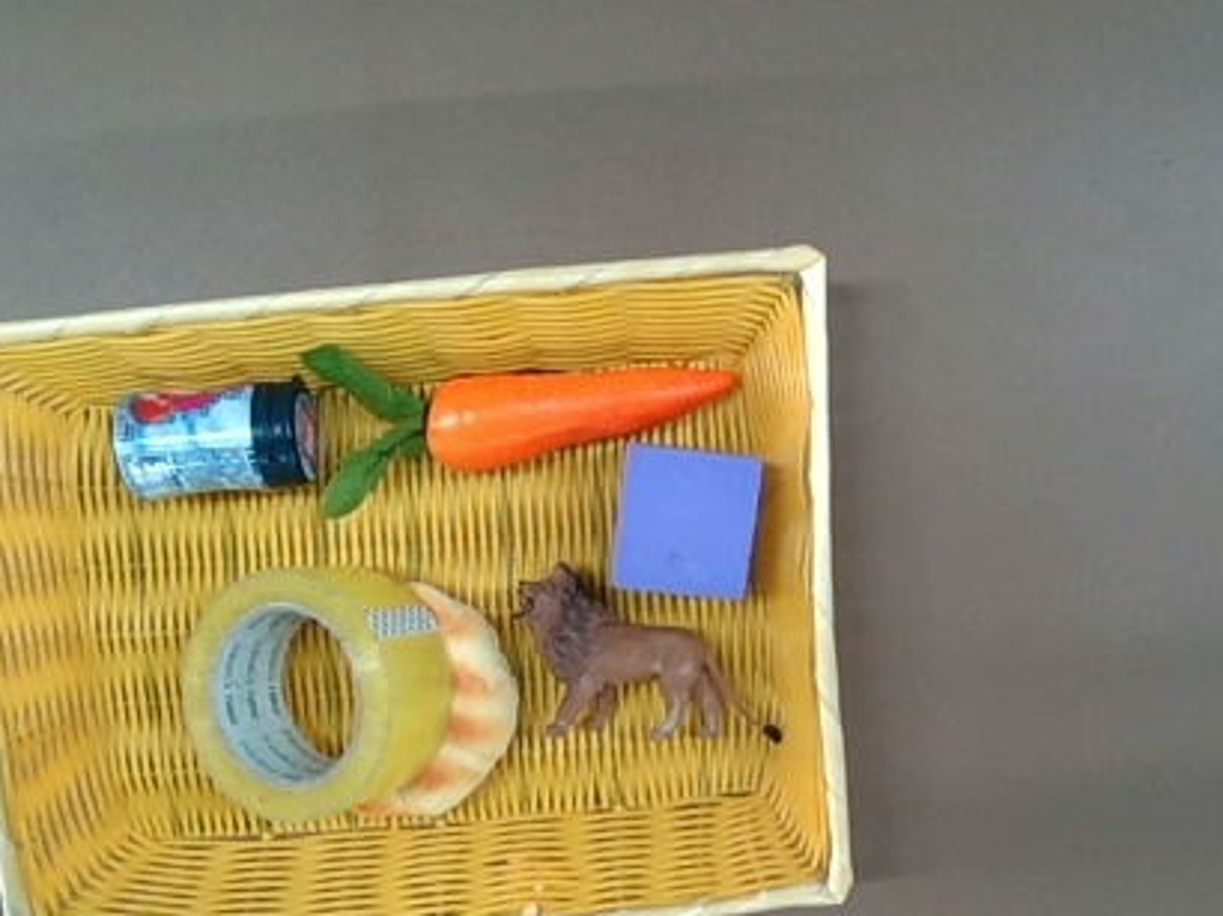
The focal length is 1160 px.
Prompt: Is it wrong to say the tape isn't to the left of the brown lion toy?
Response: yes

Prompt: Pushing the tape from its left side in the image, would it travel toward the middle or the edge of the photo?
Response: the middle

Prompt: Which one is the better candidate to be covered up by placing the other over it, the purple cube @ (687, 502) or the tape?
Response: the purple cube

